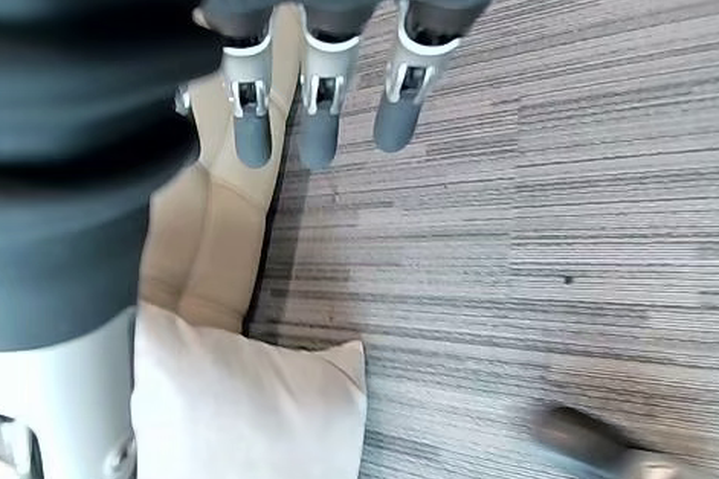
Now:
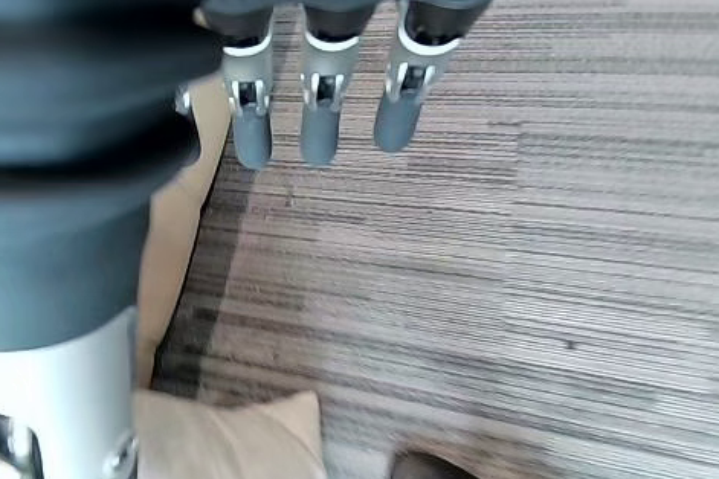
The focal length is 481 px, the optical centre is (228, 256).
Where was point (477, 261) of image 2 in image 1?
[486, 221]
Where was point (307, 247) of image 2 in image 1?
[350, 231]
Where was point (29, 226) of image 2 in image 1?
on the gripper
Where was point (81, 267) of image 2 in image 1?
on the gripper
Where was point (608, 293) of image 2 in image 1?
[602, 231]
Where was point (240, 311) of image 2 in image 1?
[303, 288]
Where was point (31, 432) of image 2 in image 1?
on the gripper
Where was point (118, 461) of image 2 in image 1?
on the gripper
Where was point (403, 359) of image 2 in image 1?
[428, 308]
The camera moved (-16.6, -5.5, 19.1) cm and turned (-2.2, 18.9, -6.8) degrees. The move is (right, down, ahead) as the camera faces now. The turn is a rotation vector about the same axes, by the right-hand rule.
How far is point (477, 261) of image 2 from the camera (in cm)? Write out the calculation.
Same point in image 1: (486, 221)
Lens distortion: small
Without the rotation = (486, 221) rotated by (2.2, -18.9, 6.8) degrees = (311, 226)
Disparity in x = 311 - 477 = -166 px
Pixels from centre = 311 - 228 = 83 px
Depth = (focal length * move right - pixels from centre * move ahead) / disparity = (481 * (-16.6) - 83 * 19.1) / (-166) = (-7984.6 - 1585.3) / (-166) = -9569.9 / (-166) = 57.6 cm
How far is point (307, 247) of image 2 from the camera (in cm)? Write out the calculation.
Same point in image 1: (350, 231)
Lens distortion: small
Without the rotation = (350, 231) rotated by (2.2, -18.9, 6.8) degrees = (192, 218)
Disparity in x = 192 - 307 = -115 px
Pixels from centre = 192 - 228 = -36 px
Depth = (focal length * move right - pixels from centre * move ahead) / disparity = (481 * (-16.6) - (-36) * 19.1) / (-115) = (-7984.6 - (-687.6)) / (-115) = -7297 / (-115) = 63.5 cm
